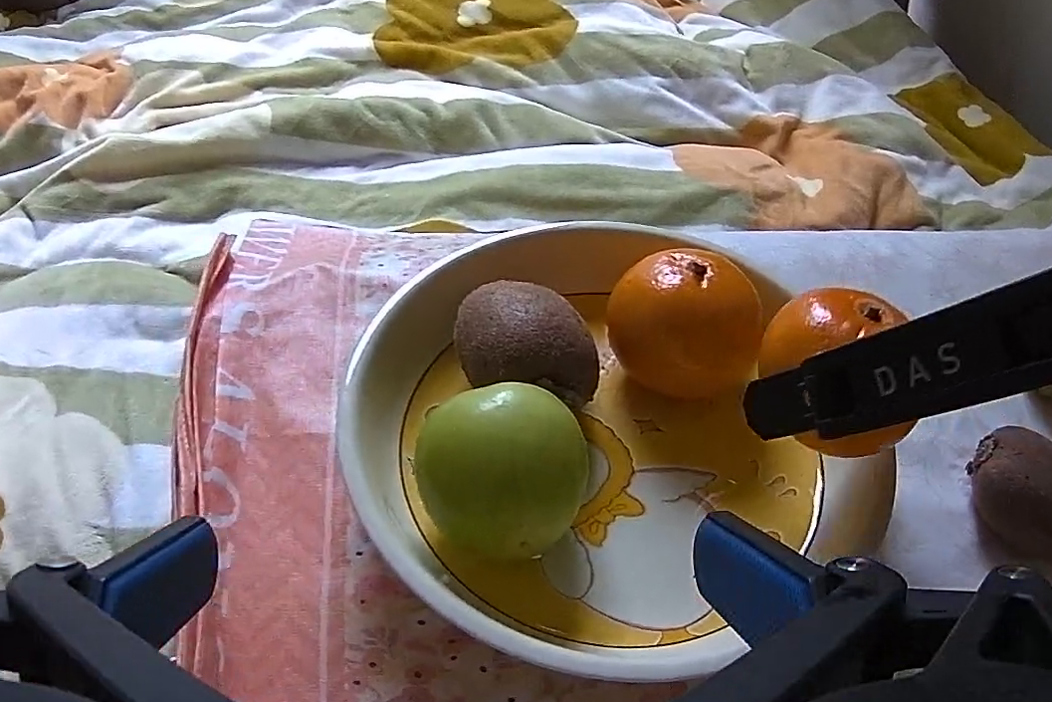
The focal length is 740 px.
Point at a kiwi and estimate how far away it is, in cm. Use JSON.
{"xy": [513, 330], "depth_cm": 26.1}
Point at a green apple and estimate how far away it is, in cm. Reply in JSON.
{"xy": [502, 455], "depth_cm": 21.8}
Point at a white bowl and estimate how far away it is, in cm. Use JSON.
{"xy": [612, 603], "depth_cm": 23.1}
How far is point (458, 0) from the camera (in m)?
0.92
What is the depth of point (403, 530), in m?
0.23
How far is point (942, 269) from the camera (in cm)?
35.3
